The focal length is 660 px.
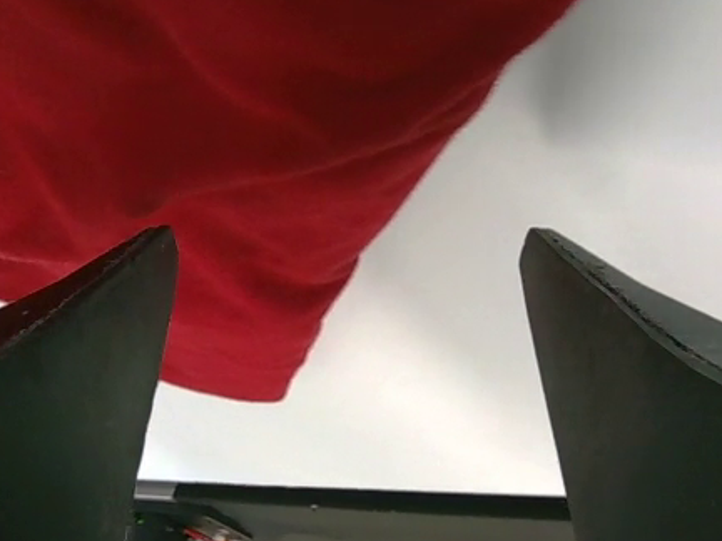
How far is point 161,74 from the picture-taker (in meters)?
0.15

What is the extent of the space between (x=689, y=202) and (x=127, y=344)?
0.14 meters

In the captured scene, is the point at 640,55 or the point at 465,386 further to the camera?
the point at 465,386

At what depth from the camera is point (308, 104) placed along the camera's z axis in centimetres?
14.3

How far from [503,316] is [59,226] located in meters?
0.14

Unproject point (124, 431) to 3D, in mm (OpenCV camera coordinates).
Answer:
(-44, 30, 120)

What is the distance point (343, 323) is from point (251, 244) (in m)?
0.07

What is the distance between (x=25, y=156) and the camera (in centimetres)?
18.2

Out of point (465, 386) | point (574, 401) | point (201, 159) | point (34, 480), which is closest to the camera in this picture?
point (34, 480)

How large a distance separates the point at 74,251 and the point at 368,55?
0.12 m

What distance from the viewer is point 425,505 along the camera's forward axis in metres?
0.33

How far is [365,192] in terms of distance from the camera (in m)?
0.16

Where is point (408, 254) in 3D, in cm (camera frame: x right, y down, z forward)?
(1.5, -0.6, 20.4)

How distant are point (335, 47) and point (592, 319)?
7.4 cm

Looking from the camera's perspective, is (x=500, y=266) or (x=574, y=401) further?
(x=500, y=266)

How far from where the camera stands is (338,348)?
0.25 metres

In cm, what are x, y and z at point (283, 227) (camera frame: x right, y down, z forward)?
(-2.1, -1.2, 17.2)

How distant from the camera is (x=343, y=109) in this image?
14.1 cm

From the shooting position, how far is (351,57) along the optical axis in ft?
0.44

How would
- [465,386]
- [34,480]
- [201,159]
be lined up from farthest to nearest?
[465,386]
[201,159]
[34,480]

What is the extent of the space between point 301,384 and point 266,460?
0.08 metres

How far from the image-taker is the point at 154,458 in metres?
0.37
